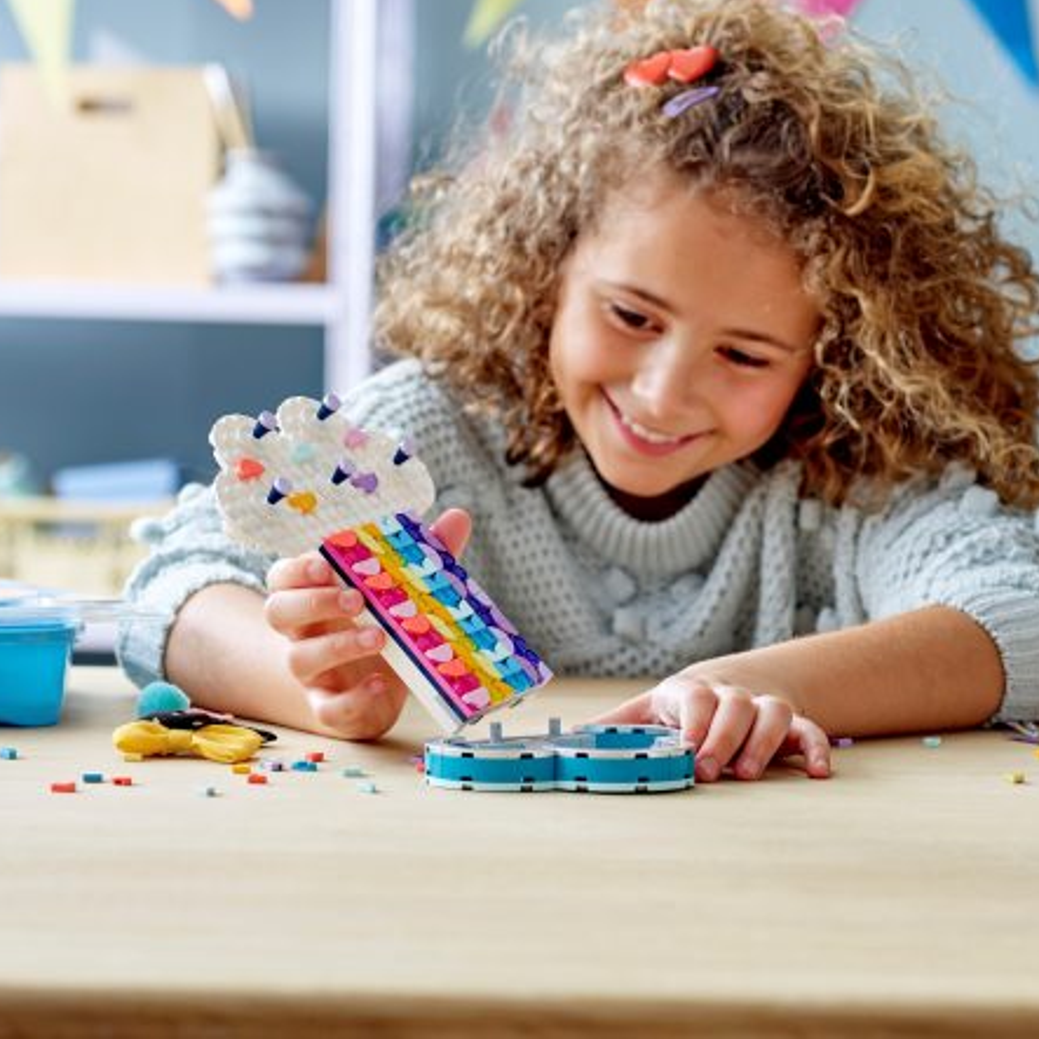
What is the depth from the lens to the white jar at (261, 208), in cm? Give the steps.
Edge pixels: (256, 149), (256, 282)
Physical size parallel to the image plane ≈ 16.2 cm
Apparent size = 282 - 149 = 133 px
Focal length ≈ 2160 px
Distance from the camera = focal length * physical size / apparent size = 2160 * 16.2 / 133 = 263.1 cm
